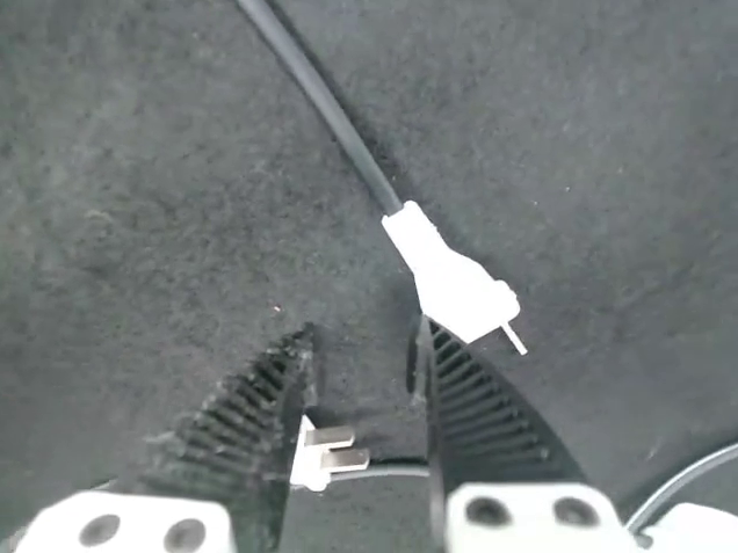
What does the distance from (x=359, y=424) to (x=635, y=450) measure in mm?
86

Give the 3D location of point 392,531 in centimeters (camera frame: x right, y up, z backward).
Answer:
(0.8, -8.8, -18.0)

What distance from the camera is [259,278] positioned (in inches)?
5.45

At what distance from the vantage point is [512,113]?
11.6 centimetres

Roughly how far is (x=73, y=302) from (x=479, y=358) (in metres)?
0.108

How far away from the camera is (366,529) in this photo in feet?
0.590

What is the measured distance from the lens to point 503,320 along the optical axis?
139 mm

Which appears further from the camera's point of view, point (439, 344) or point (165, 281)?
point (165, 281)

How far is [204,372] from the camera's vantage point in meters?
0.153

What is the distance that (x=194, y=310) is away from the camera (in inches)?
5.65

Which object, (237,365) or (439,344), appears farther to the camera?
(237,365)

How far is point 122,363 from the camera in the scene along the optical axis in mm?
152

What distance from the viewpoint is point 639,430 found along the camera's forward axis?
0.515 feet

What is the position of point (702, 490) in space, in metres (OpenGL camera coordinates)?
(0.109, -0.070, -0.168)

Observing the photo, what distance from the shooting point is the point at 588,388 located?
15.1 centimetres

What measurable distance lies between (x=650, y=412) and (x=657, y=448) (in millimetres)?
15

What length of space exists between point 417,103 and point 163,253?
74 mm

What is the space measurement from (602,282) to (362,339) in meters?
0.065

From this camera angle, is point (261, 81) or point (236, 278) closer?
point (261, 81)

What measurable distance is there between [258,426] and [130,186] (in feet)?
0.224

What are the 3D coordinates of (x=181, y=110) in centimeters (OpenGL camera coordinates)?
(-4.2, 3.7, -11.9)
